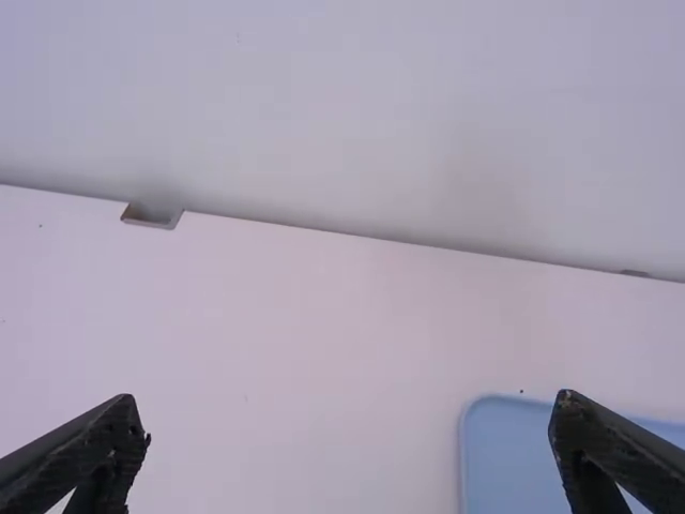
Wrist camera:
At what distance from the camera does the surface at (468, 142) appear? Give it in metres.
0.401 m
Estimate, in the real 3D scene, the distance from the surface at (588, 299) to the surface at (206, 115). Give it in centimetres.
44.6 cm
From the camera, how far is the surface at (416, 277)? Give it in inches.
17.9 in
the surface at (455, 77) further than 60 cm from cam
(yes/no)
No
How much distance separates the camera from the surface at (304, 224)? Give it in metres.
0.512 m
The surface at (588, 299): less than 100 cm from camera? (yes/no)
Yes
